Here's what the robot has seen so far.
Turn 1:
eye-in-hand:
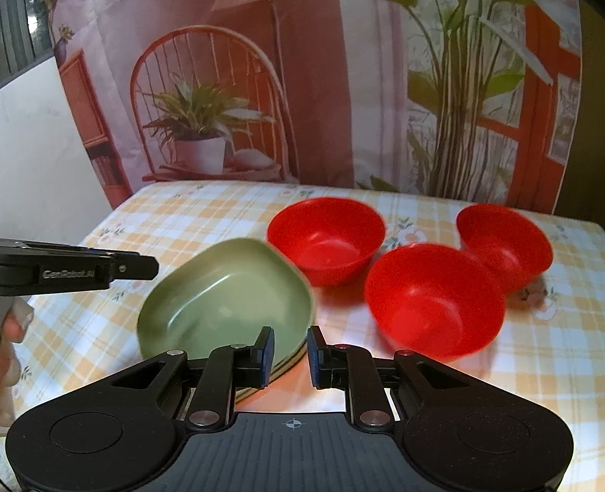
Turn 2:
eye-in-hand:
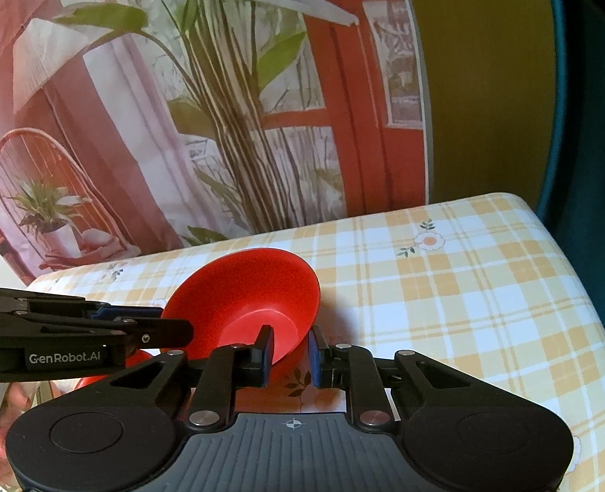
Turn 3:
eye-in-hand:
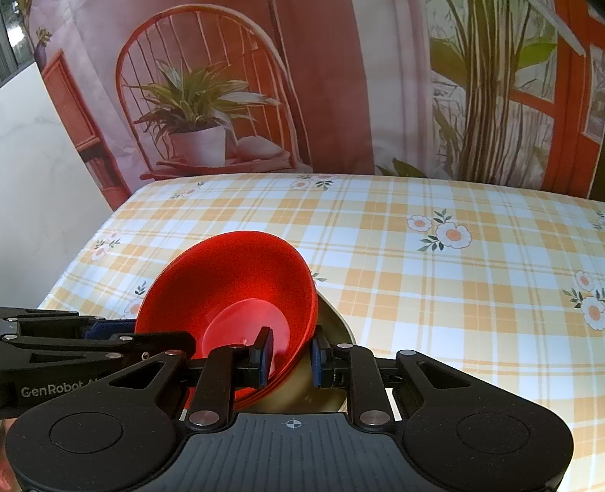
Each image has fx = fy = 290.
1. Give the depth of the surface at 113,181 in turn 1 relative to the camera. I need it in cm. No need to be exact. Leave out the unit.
79
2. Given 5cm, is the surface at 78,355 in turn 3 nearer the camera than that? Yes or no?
No
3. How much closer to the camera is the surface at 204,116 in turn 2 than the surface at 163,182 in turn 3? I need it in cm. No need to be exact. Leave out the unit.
20
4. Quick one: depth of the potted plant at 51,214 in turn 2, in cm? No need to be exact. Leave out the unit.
45
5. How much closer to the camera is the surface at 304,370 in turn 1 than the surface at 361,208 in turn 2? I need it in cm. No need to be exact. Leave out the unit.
15
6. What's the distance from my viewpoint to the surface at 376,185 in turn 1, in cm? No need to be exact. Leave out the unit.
53
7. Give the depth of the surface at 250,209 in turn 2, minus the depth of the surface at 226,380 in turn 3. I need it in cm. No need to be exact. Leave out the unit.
35
